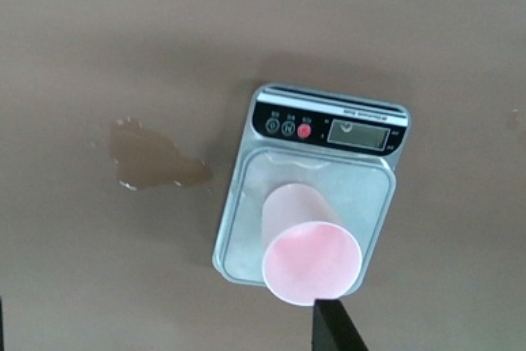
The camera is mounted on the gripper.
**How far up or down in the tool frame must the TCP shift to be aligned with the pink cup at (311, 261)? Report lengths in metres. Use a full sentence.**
In the end effector's frame, the vertical correction needed to align with the pink cup at (311, 261) is 0.075m down.

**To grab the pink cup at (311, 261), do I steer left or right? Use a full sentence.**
From the hand's current position, the pink cup at (311, 261) is to the right.

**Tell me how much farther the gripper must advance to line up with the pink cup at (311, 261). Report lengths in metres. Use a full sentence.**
The along-axis distance from the fingertips to the pink cup at (311, 261) works out to 0.235m.

